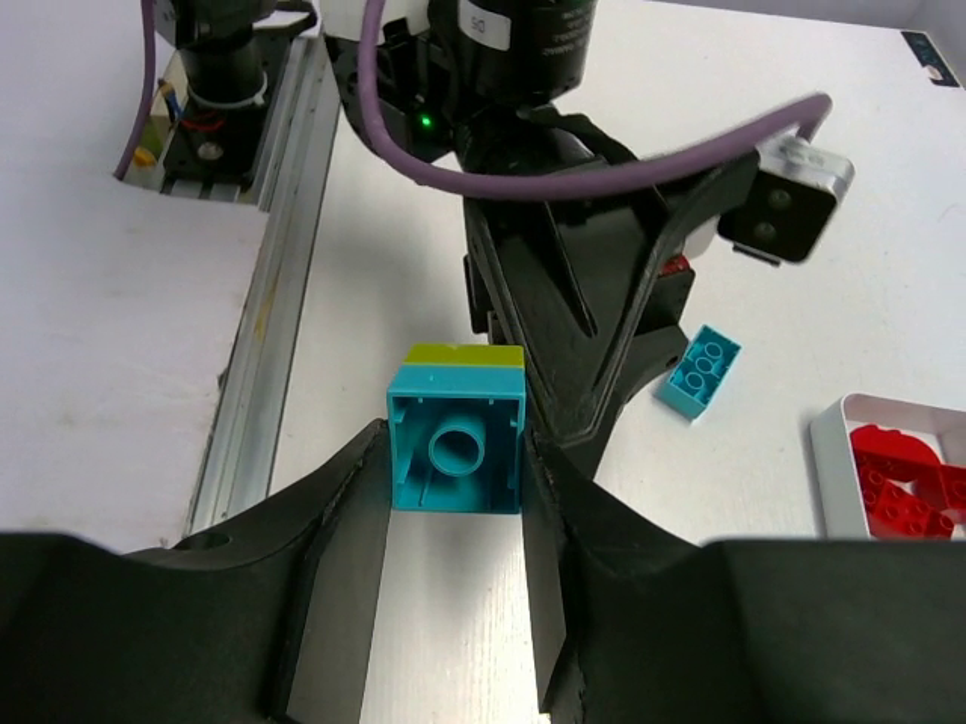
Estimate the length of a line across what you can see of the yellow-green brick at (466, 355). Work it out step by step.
True size ≈ 3.0 cm
Edge pixels: (408, 353), (523, 357)
Size in the image = √((523 − 408)² + (357 − 353)²) = 115 px
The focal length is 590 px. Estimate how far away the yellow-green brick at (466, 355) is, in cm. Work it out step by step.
Depth = focal length × true size / size in the image = 590 × 3.0 / 115 = 15.4 cm
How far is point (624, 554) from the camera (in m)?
0.071
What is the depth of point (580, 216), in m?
0.194
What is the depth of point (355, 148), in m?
0.516
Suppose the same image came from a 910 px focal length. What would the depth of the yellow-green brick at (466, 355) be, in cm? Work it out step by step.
Depth = focal length × true size / size in the image = 910 × 3.0 / 115 = 23.7 cm
